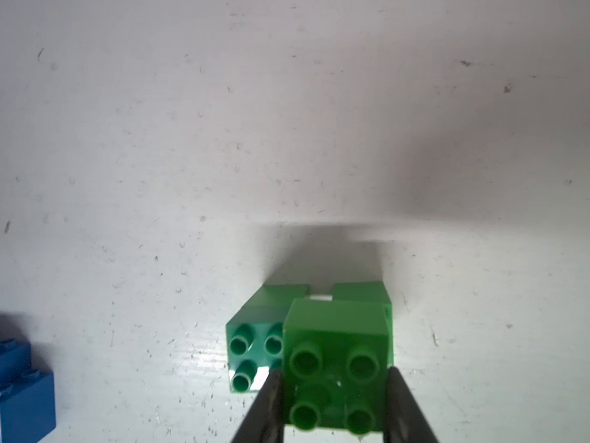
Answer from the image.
Would the green brick seen at x=357, y=291 take up less of the picture if it were relocated to the small green lego cube seen at x=337, y=336's position?
A: no
B: yes
A
With two side-by-side cameras at this spot, which would have the bigger pixel offset between views: the green brick seen at x=357, y=291 or the small green lego cube seen at x=337, y=336?
A: the small green lego cube
B: the green brick
A
